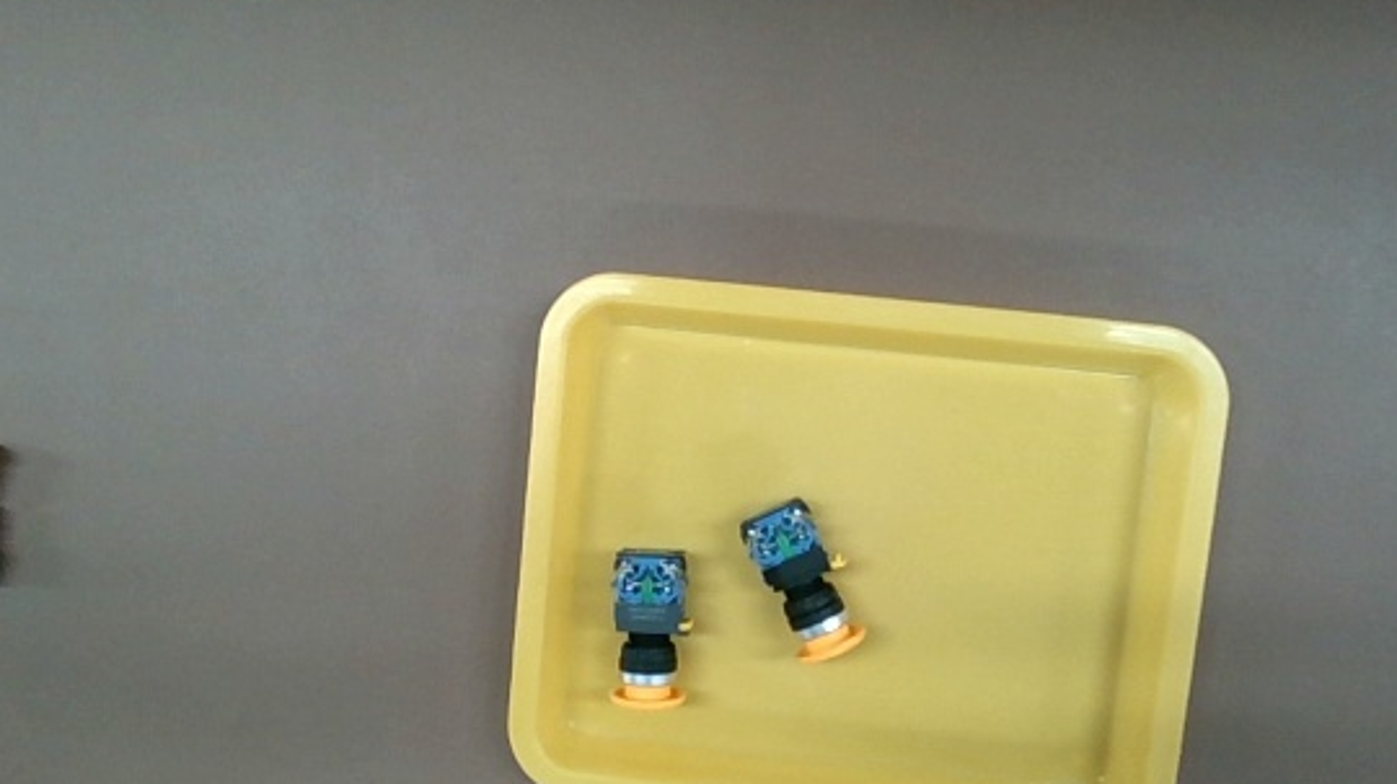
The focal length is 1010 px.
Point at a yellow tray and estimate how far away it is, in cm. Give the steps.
Location: (1005, 469)
Endpoints: (526, 531), (1200, 598)
Apparent span = √((1200 - 526)² + (598 - 531)²) = 677 px
Actual span ≈ 32.8 cm
Distance = focal length × actual span / apparent span = 1010 × 32.8 / 677 = 48.9 cm
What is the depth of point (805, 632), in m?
0.488
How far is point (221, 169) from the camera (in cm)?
52.0
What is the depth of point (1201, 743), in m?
0.509
